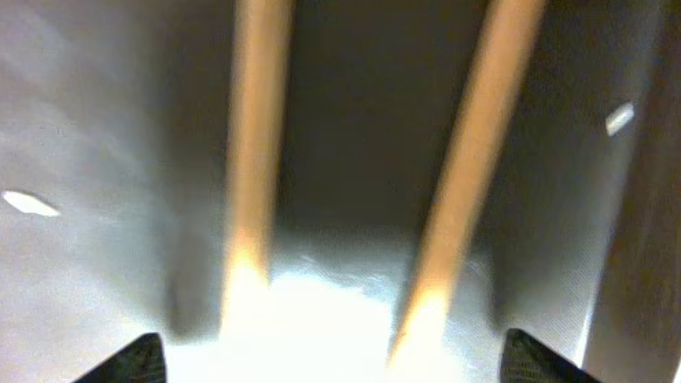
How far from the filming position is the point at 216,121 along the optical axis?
93 mm

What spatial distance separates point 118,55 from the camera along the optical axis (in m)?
0.089

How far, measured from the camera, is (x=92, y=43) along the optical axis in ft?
0.291

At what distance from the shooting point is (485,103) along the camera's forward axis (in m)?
0.091

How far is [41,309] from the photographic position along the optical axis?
0.347 feet

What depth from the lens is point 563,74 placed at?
0.089 meters

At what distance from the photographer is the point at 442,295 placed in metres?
0.104

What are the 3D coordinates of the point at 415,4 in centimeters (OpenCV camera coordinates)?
(1.4, -3.6, 8.6)

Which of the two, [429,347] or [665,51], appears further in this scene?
[429,347]

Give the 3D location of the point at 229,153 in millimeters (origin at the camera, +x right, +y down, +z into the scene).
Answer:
(-23, -8, 95)

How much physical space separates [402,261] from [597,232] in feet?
0.143

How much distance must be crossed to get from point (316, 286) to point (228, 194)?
2.9cm

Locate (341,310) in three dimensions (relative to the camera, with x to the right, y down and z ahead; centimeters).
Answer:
(0.0, 2.8, 10.5)

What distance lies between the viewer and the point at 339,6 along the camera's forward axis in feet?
0.284

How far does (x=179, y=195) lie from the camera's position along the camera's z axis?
97 millimetres

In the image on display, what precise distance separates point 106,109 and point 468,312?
9.2cm

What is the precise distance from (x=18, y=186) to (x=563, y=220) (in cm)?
12.1

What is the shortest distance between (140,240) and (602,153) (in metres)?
0.102
